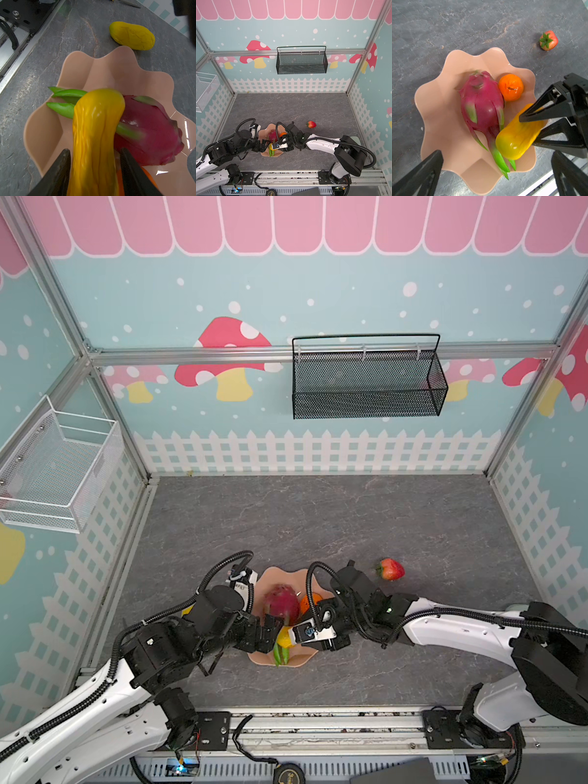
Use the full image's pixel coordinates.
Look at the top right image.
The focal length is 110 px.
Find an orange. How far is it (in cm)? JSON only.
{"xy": [510, 86], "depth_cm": 23.6}
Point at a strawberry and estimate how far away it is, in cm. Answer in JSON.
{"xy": [548, 40], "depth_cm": 34.2}
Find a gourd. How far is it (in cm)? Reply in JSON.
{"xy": [517, 137], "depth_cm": 16.5}
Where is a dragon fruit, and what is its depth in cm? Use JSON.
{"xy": [481, 101], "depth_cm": 18.2}
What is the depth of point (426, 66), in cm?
26.0
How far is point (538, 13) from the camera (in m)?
0.432
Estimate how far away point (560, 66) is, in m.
0.388
